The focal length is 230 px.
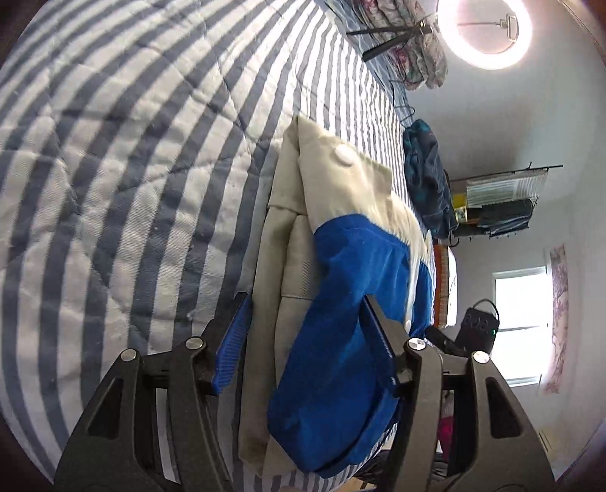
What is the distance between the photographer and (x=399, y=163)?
18.21 inches

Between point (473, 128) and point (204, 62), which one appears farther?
point (473, 128)

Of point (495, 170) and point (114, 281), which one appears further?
point (495, 170)

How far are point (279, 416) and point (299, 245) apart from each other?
0.326 ft

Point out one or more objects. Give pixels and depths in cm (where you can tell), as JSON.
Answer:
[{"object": "ring light", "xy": [484, 34]}, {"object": "storage rack", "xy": [499, 200], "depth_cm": 186.6}, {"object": "striped quilt", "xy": [132, 170], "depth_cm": 8.1}]

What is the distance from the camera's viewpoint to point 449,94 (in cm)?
133.8

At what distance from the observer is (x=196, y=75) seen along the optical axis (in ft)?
0.347

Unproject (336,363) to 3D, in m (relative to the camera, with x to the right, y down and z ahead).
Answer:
(0.017, 0.064, 0.107)

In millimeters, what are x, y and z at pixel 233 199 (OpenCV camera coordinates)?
(-41, -24, 128)

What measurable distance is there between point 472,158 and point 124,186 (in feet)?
9.002

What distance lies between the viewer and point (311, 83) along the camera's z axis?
0.699 feet

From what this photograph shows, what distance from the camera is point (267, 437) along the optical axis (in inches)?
4.17

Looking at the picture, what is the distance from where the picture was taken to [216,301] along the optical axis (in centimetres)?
11.3

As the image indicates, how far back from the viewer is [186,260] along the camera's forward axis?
102 mm

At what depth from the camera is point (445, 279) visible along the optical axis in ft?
5.545

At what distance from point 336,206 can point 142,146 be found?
110 mm

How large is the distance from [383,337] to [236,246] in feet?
0.294

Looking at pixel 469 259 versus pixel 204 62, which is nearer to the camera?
pixel 204 62
